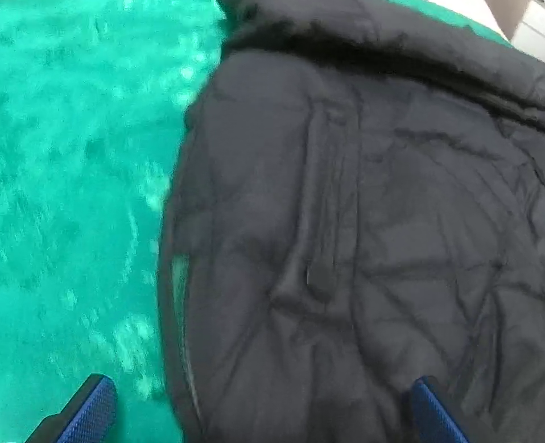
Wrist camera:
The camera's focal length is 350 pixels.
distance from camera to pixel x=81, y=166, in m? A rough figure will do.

Somewhere near 0.18 metres.

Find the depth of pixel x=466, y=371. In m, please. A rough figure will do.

Maybe 0.11 metres.

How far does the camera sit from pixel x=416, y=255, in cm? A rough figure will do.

Pixel x=416, y=255 sits about 15 centimetres away.

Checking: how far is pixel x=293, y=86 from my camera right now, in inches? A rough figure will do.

The depth is 8 inches.

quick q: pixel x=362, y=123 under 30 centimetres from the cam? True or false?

True.

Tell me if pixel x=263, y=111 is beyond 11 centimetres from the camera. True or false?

True.

